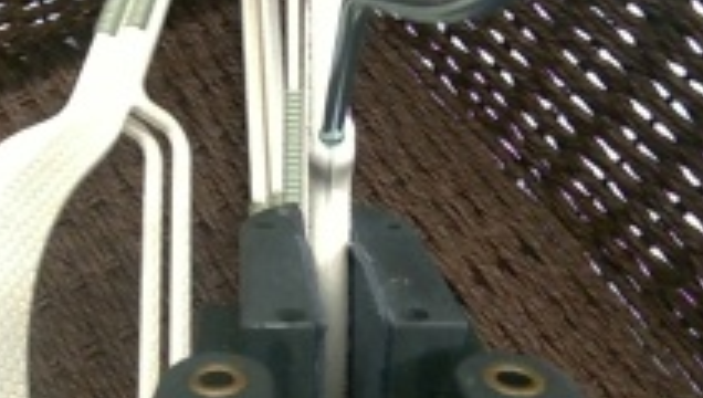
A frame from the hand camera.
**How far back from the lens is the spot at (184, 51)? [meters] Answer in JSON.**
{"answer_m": 0.292}

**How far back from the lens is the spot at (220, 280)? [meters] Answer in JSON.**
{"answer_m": 0.246}

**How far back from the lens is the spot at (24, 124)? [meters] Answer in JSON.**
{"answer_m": 0.261}

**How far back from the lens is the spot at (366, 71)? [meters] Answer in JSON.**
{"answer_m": 0.299}

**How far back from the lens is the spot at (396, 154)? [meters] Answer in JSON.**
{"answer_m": 0.280}

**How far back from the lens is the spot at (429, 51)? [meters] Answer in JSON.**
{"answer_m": 0.296}

